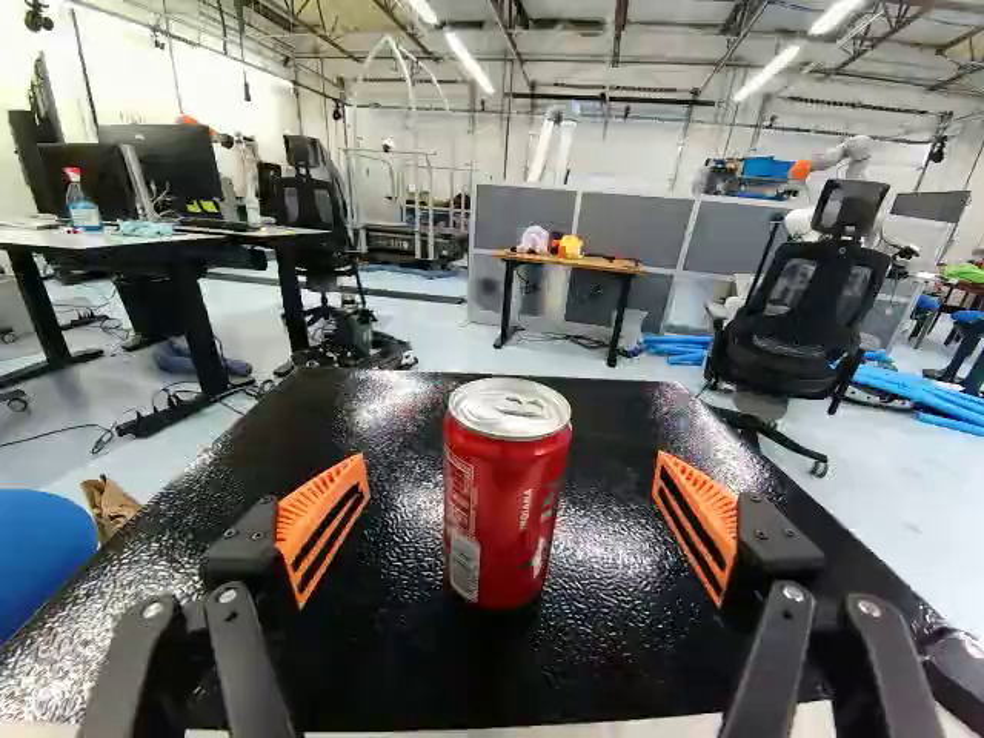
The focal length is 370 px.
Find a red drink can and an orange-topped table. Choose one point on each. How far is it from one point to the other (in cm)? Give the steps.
Red drink can: at (506, 492), depth ~ 16.0 cm
Orange-topped table: at (568, 259), depth ~ 257.7 cm
Offset across the image ~ 103.3 cm
Depth offset = 257.7 - 16.0 = 241.7 cm
Total distance = sqrt(offset across the image**2 + depth offset**2) = sqrt(103.3**2 + 241.7**2) = 262.8 cm
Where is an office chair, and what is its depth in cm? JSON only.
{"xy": [800, 315], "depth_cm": 143.3}
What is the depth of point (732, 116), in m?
5.921
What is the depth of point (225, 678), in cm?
8.4
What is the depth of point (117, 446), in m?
1.469
